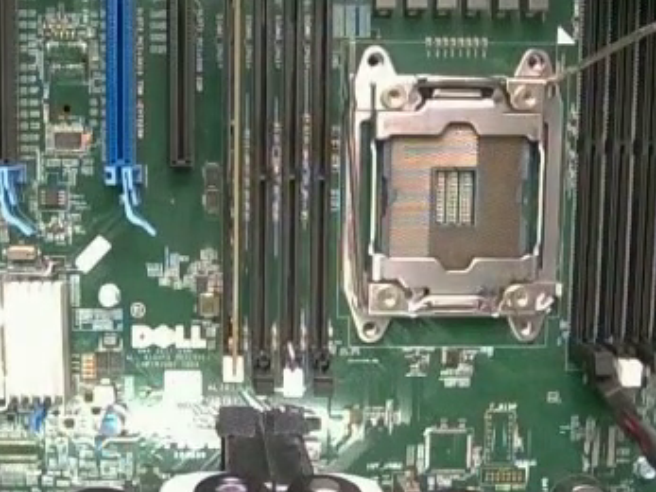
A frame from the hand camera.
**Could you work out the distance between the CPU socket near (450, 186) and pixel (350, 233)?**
39 mm

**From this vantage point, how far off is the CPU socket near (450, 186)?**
269 mm

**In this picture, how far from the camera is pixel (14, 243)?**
251 mm

